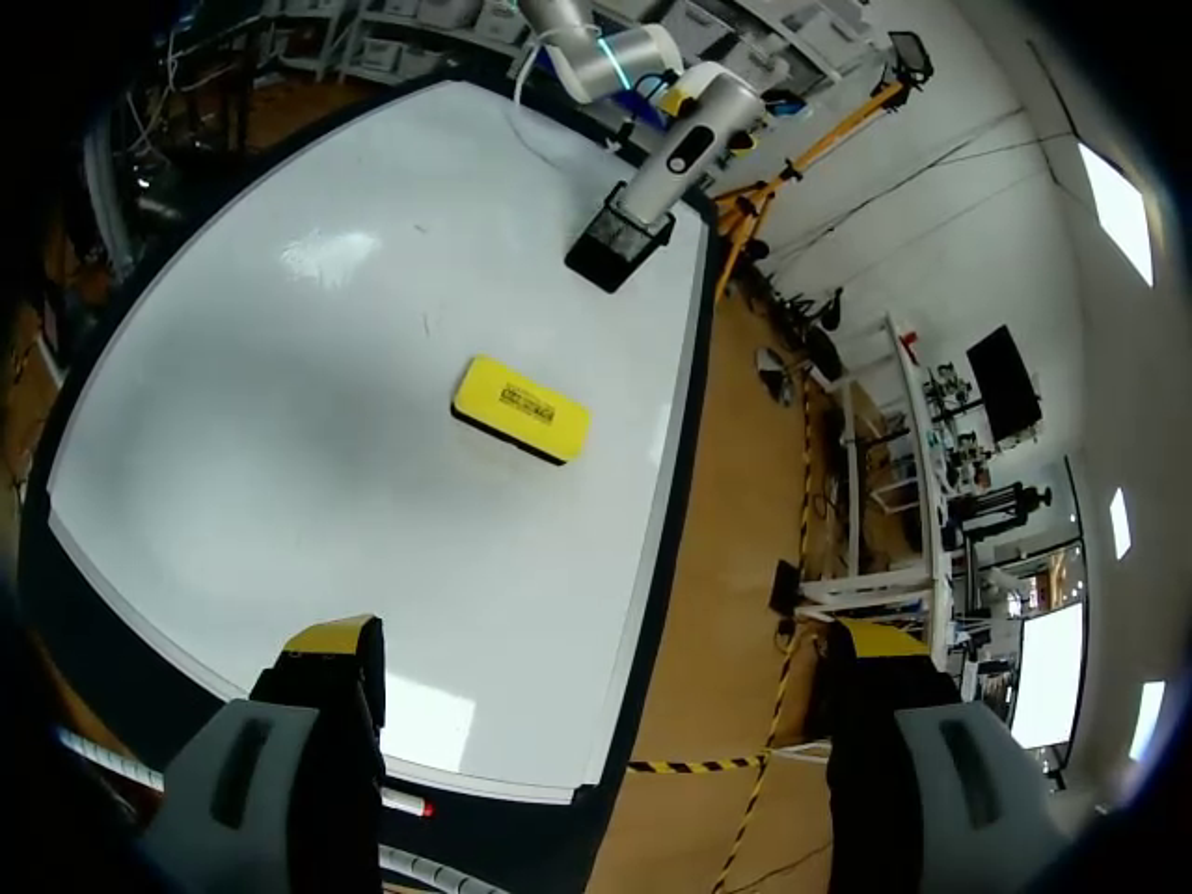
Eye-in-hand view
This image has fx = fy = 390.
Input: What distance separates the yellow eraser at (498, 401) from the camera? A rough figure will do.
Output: 29 centimeters
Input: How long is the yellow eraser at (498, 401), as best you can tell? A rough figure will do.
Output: 11 centimeters
